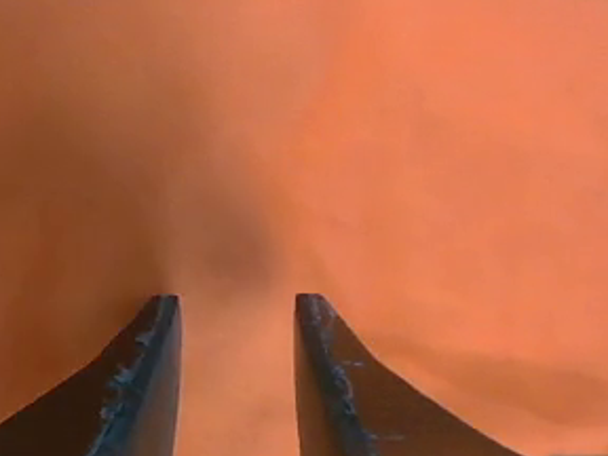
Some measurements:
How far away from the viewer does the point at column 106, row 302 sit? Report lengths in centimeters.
Roughly 15.0 centimeters

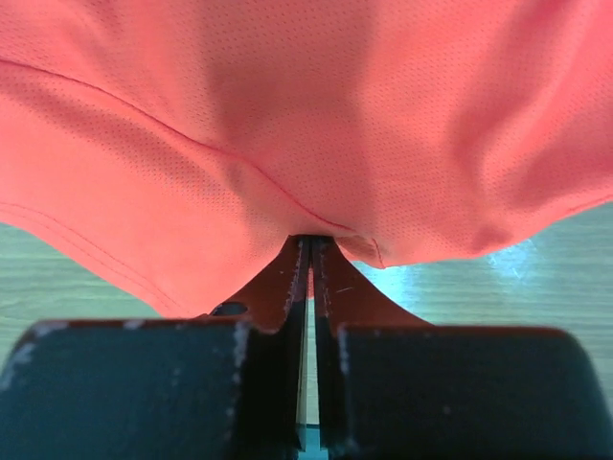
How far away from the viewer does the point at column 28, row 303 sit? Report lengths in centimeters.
Roughly 19.3 centimeters

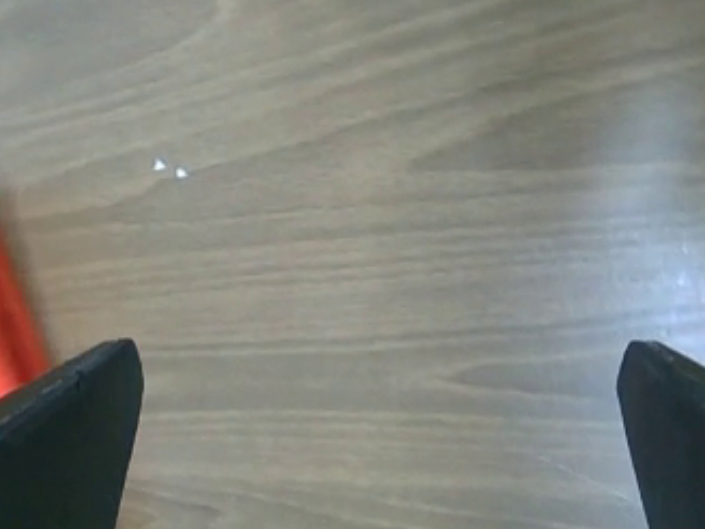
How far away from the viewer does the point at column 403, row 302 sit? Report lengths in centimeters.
Roughly 26.8 centimeters

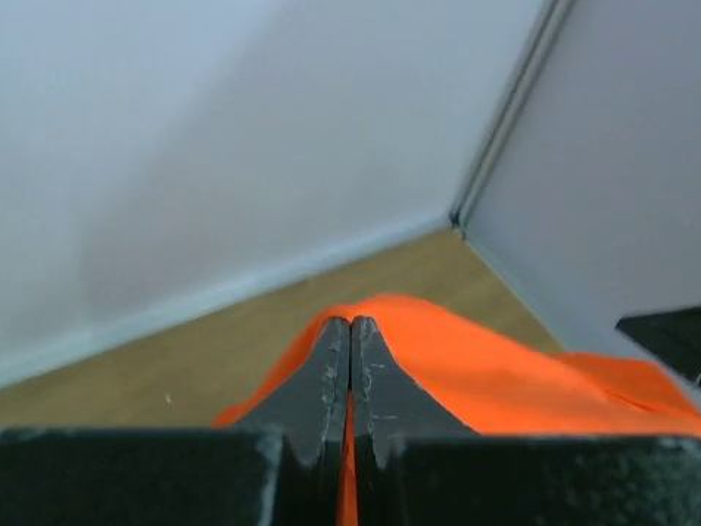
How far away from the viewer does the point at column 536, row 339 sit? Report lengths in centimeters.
Roughly 88.1 centimeters

